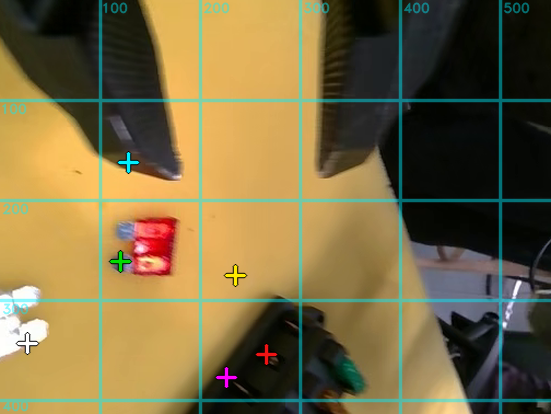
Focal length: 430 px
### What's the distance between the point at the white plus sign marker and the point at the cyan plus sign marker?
Approx. 67mm.

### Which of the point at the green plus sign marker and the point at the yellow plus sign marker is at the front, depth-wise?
The point at the green plus sign marker.

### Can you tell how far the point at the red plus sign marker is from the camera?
Approx. 168mm.

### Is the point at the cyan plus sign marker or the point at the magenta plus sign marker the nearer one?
The point at the cyan plus sign marker.

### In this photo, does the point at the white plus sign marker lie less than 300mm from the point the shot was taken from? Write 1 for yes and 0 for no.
1

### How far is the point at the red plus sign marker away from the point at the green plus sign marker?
Approx. 71mm.

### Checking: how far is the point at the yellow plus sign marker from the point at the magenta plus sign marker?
Approx. 39mm.

